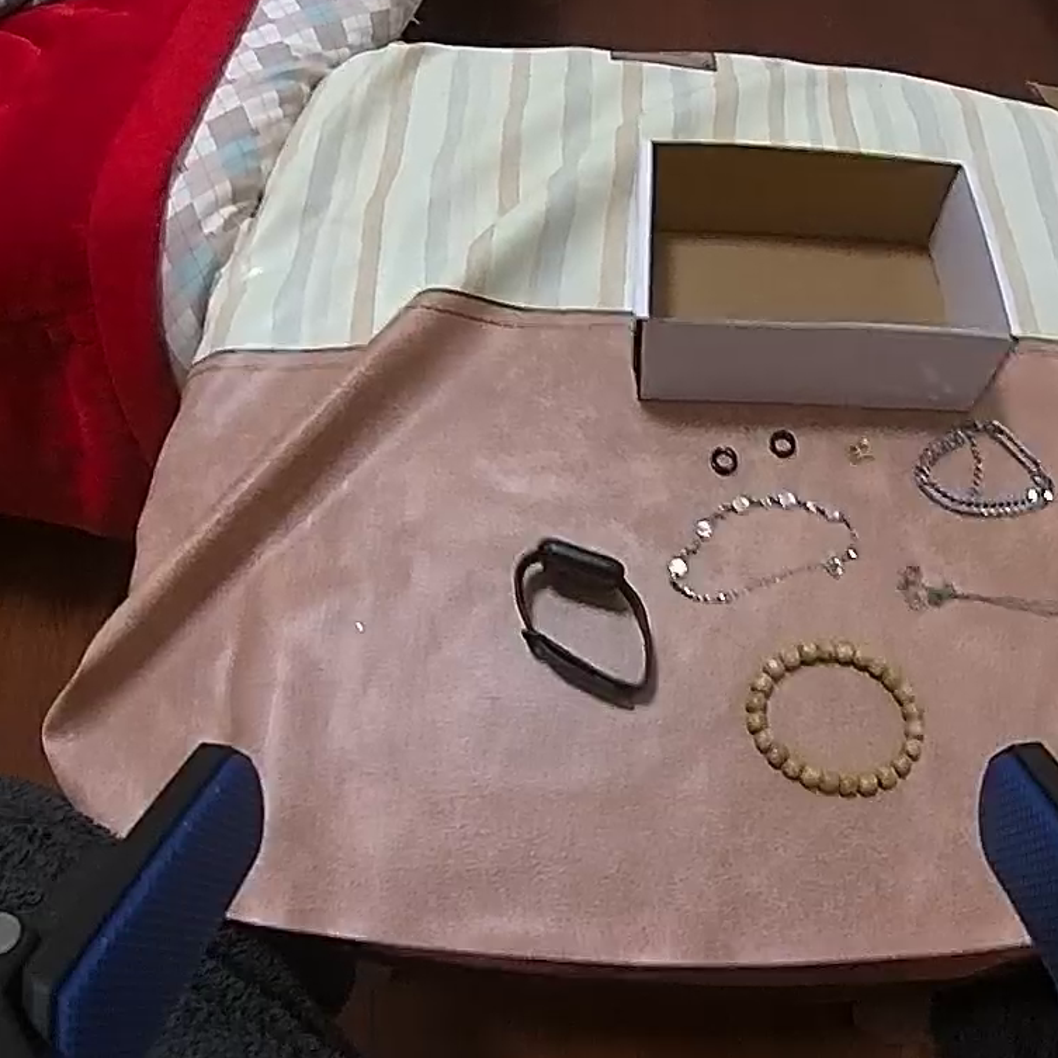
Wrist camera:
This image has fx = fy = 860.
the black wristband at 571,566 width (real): 0.056 meters
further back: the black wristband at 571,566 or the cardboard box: The cardboard box
